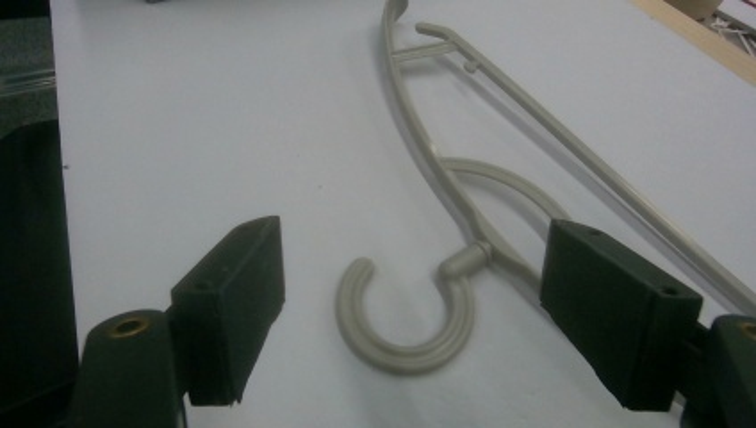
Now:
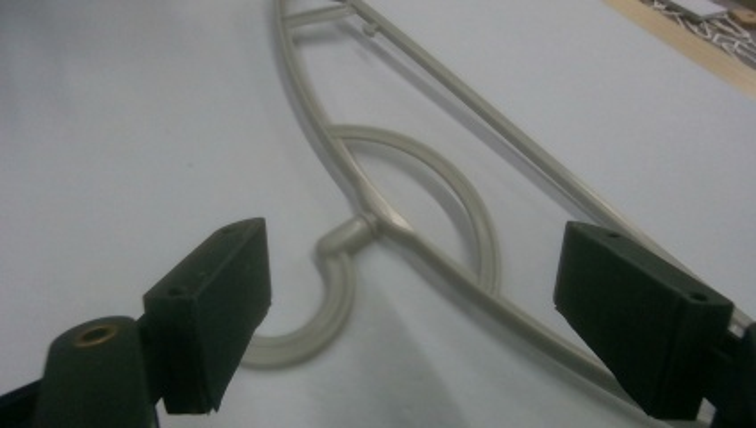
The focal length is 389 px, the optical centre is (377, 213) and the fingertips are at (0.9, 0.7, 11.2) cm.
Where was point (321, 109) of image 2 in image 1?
[432, 141]
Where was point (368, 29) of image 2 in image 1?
[469, 66]
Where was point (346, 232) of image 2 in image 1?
[465, 258]
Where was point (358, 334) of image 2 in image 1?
[478, 349]
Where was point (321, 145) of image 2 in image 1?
[433, 175]
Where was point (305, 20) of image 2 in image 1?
[411, 55]
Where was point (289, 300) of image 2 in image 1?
[415, 315]
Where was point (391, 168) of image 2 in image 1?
[497, 201]
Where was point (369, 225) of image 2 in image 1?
[486, 253]
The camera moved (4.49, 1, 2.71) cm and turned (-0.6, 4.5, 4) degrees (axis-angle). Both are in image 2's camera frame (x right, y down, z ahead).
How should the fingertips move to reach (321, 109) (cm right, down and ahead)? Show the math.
Same point in image 1: (432, 141)
Lens distortion: small
With the camera's turn undone = (432, 141) rotated by (0.6, -4.5, -4) degrees = (396, 135)
Parallax in x = 396 - 321 = 75 px
Pixels from centre = 396 - 377 = 19 px
Depth = (focal length × move right - pixels from centre × move ahead) / parallax = (389 × 4.49 - 19 × 2.71) / 75 = (1746.61 - 51.49) / 75 = 1695.12 / 75 = 22.6 cm
Right of the camera = (x - centre x) × depth / focal length = (321 - 377) × 22.6 / 389 = -3.3 cm
Down from the camera = (y - centre y) × depth / focal length = (109 - 213) × 22.6 / 389 = -6.0 cm
From the fingertips = (right, down, depth) - fingertips = (-3.3, -6.0, 22.6) - (0.9, 0.7, 11.2) = (-4.2, -6.7, 11.4) cm
Between the fingers? no
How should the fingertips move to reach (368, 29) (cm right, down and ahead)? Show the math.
Same point in image 1: (469, 66)
Lens distortion: small
With the camera's turn undone = (469, 66) rotated by (0.6, -4.5, -4) degrees = (427, 59)
Parallax in x = 427 - 368 = 59 px
Pixels from centre = 427 - 377 = 50 px
Depth = (focal length × move right - pixels from centre × move ahead) / parallax = (389 × 4.49 - 50 × 2.71) / 59 = (1746.61 - 135.5) / 59 = 1611.11 / 59 = 27.3 cm
Right of the camera = (x - centre x) × depth / focal length = (368 - 377) × 27.3 / 389 = -0.6 cm
Down from the camera = (y - centre y) × depth / focal length = (29 - 213) × 27.3 / 389 = -12.9 cm
From the fingertips = (right, down, depth) - fingertips = (-0.6, -12.9, 27.3) - (0.9, 0.7, 11.2) = (-1.5, -13.6, 16.1) cm
Between the fingers? no
